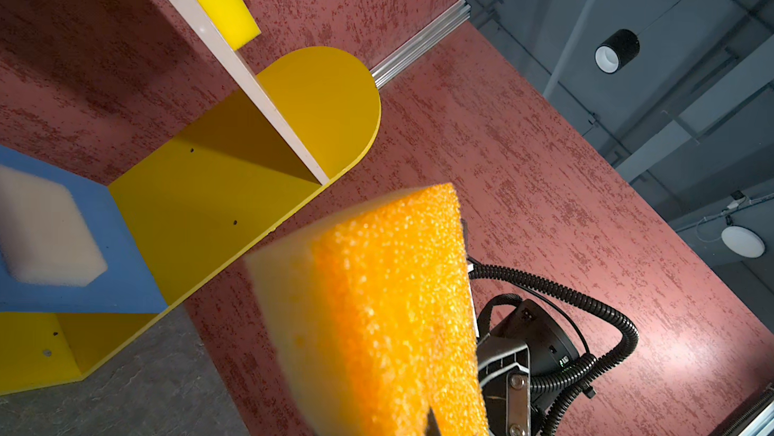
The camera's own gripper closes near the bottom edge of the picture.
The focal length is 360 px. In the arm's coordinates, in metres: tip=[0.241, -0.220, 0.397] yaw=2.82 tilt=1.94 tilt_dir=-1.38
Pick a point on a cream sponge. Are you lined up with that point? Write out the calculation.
Cream sponge: pixel (39, 226)
Going straight down, the gripper lands: below the image
Error right in the image ≈ -0.272 m
Error up in the image ≈ 0.229 m
Image right, in the arm's axes = (cos(yaw), sin(yaw)) = (cos(2.82), sin(2.82)) = (-0.949, 0.316)
Image up, in the arm's axes = (-sin(yaw), cos(yaw)) = (-0.316, -0.949)
Move = error right * image right + error up * image up = -0.272 * (-0.949, 0.316) + 0.229 * (-0.316, -0.949) = (0.186, -0.303) m
Target = tip + move = (0.241, -0.220) + (0.186, -0.303) = (0.427, -0.523) m
Length of the move = sqrt(0.186^2 + (-0.303)^2) = 0.356 m
Lined up (within 0.02 m)? 0.356 >= 0.02, so no
